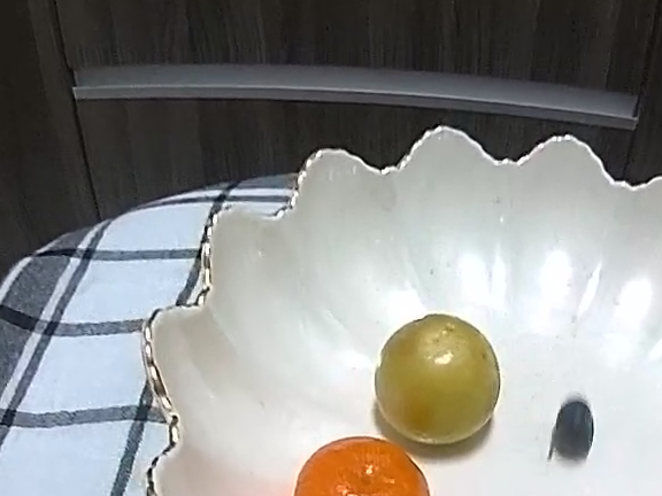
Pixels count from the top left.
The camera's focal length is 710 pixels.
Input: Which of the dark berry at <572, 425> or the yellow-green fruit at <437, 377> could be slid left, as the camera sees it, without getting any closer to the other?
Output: The yellow-green fruit
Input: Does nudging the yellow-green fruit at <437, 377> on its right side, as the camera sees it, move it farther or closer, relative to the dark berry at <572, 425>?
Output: Farther
